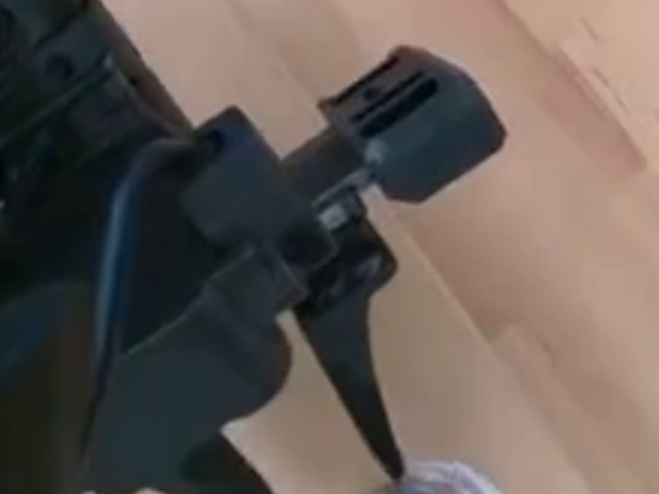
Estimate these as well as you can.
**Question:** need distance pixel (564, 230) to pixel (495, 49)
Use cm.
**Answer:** 9.3 cm

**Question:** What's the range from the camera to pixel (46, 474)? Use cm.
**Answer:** Roughly 9.5 cm.

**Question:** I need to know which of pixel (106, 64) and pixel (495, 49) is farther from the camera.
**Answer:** Pixel (495, 49), by depth.

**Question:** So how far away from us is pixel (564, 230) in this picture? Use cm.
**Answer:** Maybe 45.7 cm.

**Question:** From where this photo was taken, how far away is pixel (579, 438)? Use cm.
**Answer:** About 45.1 cm from the camera.

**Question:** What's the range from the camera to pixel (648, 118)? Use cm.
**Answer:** Maybe 44.6 cm.

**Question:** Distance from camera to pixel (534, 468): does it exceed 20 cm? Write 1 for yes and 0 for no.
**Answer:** 1

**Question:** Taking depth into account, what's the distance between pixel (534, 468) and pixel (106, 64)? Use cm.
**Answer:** roughly 18.4 cm

